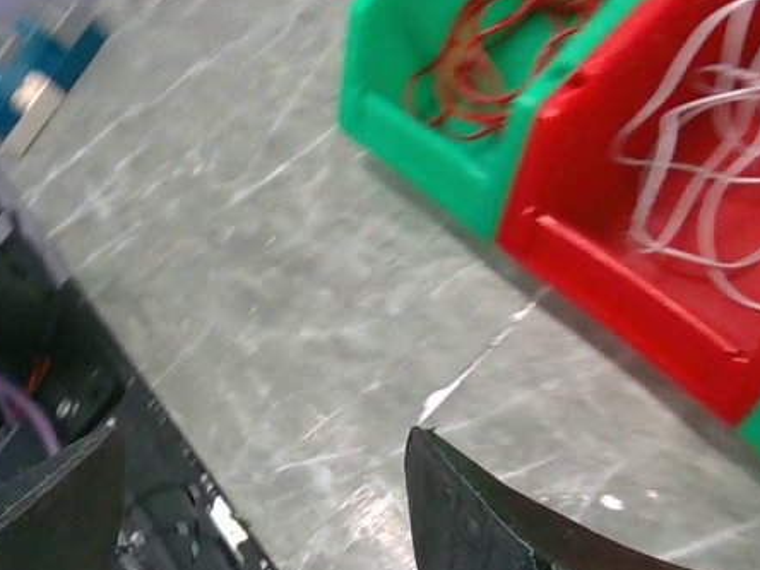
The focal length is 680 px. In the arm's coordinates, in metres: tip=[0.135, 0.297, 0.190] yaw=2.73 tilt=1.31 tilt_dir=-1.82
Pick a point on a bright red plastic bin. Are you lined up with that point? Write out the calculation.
Bright red plastic bin: at (718, 346)
Spot straight below the gripper: (496, 538)
Offset right in the image ≈ 0.095 m
Offset up in the image ≈ 0.051 m
Image right, in the arm's axes = (cos(yaw), sin(yaw)) = (cos(2.73), sin(2.73)) = (-0.916, 0.400)
Image up, in the arm's axes = (-sin(yaw), cos(yaw)) = (-0.400, -0.916)
Move = offset right × image right + offset up × image up = 0.095 × (-0.916, 0.400) + 0.051 × (-0.400, -0.916) = (-0.107, -0.009) m
Target = tip + move = (0.135, 0.297) + (-0.107, -0.009) = (0.028, 0.288) m
Length of the move = √((-0.107)² + (-0.009)²) = 0.107 m
Lined up (within 0.02 m)? 0.107 ≥ 0.02, so no
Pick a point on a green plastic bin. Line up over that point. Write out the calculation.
Green plastic bin: at (403, 16)
Spot straight below the gripper: (496, 538)
Offset right in the image ≈ 0.002 m
Offset up in the image ≈ 0.244 m
Image right, in the arm's axes = (cos(yaw), sin(yaw)) = (cos(2.73), sin(2.73)) = (-0.916, 0.400)
Image up, in the arm's axes = (-sin(yaw), cos(yaw)) = (-0.400, -0.916)
Move = offset right × image right + offset up × image up = 0.002 × (-0.916, 0.400) + 0.244 × (-0.400, -0.916) = (-0.099, -0.223) m
Target = tip + move = (0.135, 0.297) + (-0.099, -0.223) = (0.036, 0.074) m
Length of the move = √((-0.099)² + (-0.223)²) = 0.244 m
Lined up before moving (within 0.02 m)? 0.244 ≥ 0.02, so no
